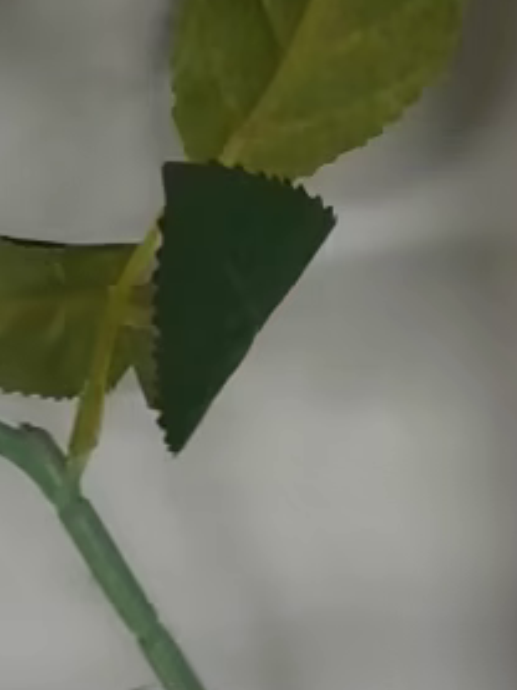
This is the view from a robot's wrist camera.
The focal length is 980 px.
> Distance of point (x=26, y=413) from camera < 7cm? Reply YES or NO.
NO
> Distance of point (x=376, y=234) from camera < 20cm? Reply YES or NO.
YES
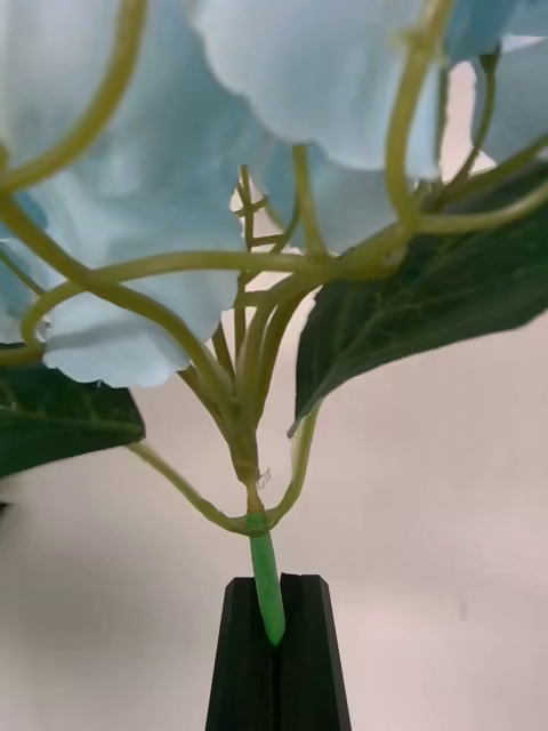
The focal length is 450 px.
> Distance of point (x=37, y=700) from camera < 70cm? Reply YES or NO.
YES
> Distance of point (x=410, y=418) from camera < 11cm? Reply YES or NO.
NO
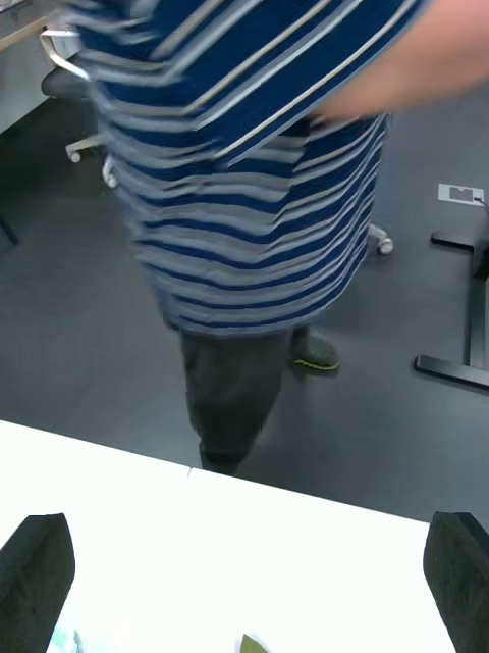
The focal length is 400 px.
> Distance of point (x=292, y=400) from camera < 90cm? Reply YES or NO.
NO
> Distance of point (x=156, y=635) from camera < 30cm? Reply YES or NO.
NO
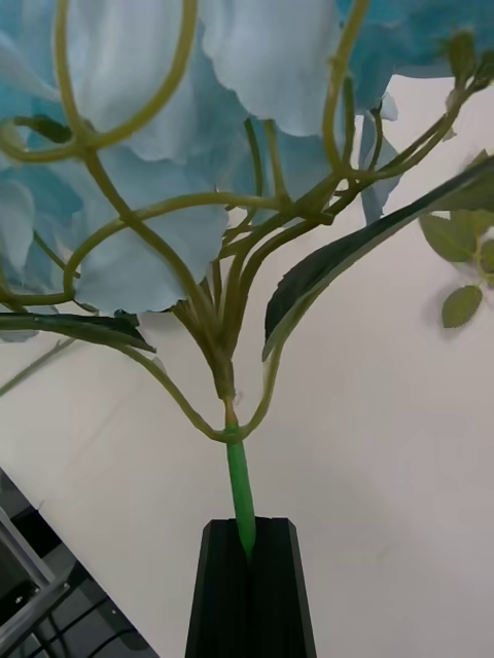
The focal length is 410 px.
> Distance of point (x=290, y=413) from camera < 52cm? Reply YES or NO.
YES
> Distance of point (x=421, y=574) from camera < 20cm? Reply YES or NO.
NO
